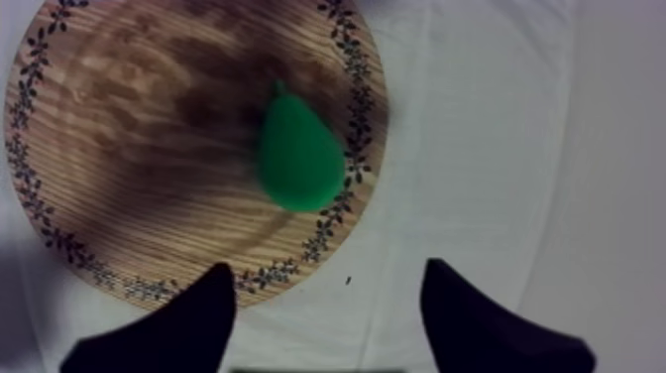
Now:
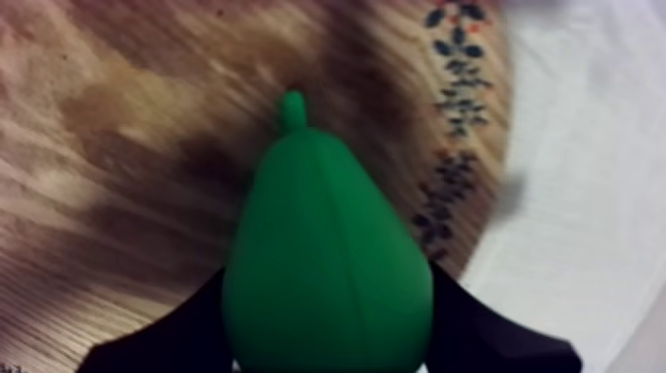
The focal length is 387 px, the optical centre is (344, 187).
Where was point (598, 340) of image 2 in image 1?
[512, 204]
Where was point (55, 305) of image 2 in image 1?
[168, 219]
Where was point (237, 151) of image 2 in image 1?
[263, 107]
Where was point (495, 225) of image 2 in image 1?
[394, 124]
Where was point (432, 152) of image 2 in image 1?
[348, 90]
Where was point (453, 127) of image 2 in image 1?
[355, 77]
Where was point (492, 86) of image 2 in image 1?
[368, 56]
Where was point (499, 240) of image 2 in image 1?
[400, 132]
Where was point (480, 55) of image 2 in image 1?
[358, 43]
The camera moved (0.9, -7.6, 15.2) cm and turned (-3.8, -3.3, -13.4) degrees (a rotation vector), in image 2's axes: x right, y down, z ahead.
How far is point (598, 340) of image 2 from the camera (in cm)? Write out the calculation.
Same point in image 1: (512, 204)
Lens distortion: too large to triangulate
Depth ≈ 22.1 cm
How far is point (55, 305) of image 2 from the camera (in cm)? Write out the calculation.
Same point in image 1: (168, 219)
Lens distortion: too large to triangulate
Depth ≈ 12.9 cm
